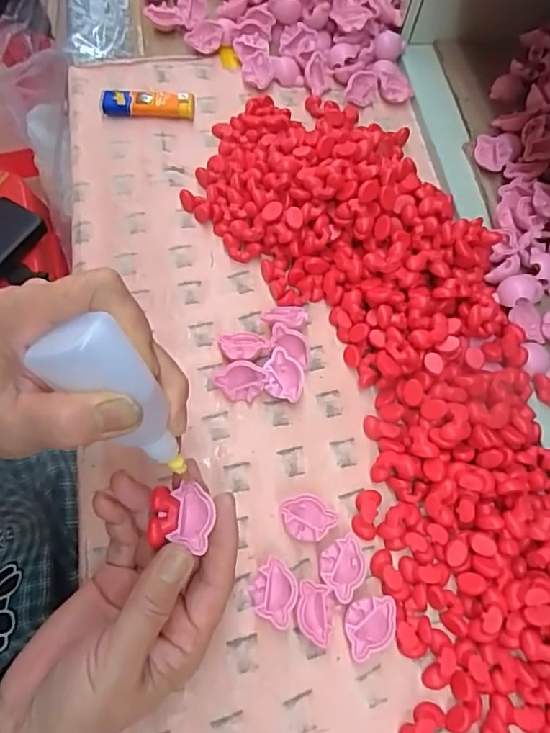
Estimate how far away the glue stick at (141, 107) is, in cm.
46.2
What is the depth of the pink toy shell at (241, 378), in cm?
36.7
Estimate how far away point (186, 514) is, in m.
0.276
